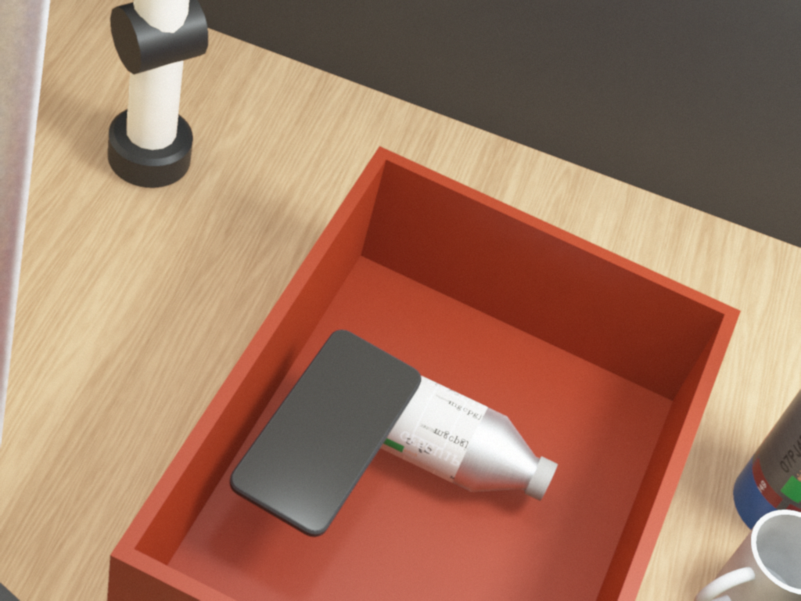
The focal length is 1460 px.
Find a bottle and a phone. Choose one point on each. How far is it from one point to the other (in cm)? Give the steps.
Bottle: pixel (466, 444), depth ≈ 104.6 cm
Phone: pixel (325, 433), depth ≈ 101.7 cm
Offset in the image plane ≈ 10.0 cm
Depth offset = 104.6 - 101.7 = 2.9 cm
Total distance = √(offset in the image plane² + depth offset²) = √(10.0² + 2.9²) = 10.4 cm
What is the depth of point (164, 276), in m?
1.160
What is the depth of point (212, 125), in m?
1.269
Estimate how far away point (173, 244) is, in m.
1.181
